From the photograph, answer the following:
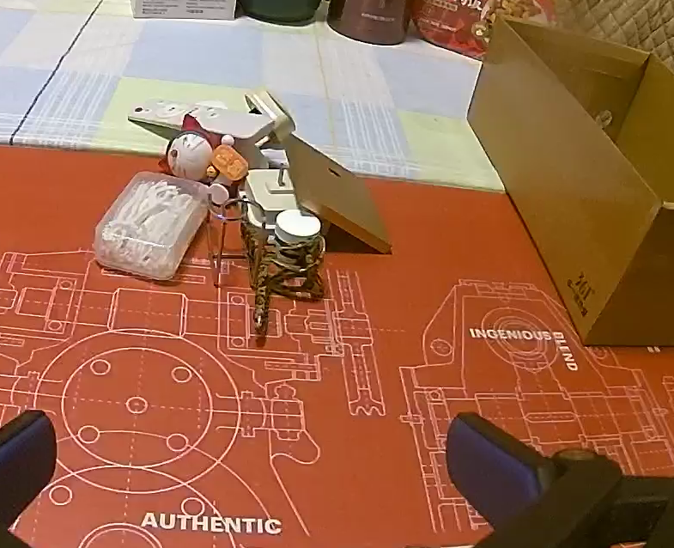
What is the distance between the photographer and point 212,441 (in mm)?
335

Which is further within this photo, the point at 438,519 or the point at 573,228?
the point at 573,228

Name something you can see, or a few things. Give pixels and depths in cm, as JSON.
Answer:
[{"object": "open cardboard box", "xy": [638, 199], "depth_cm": 39.7}]

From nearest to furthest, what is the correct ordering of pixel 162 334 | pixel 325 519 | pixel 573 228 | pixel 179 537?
pixel 179 537
pixel 325 519
pixel 162 334
pixel 573 228

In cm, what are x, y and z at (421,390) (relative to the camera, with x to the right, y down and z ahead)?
(5.3, 7.2, 39.7)

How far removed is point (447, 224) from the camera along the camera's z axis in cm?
54.3

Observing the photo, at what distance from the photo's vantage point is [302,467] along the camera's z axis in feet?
1.10

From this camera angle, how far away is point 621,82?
2.233 ft

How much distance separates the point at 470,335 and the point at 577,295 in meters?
0.10

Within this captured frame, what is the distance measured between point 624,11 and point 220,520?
95.9 centimetres

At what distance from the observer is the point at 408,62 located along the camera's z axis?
2.599 feet

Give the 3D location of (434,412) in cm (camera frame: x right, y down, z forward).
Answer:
(6.0, 8.4, 38.5)

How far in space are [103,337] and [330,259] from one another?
17.7 centimetres

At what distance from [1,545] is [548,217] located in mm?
507

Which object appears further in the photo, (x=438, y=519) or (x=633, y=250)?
(x=633, y=250)

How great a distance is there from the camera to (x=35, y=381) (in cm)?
33.4

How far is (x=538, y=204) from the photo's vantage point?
0.54m

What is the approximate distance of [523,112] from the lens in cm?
56.5
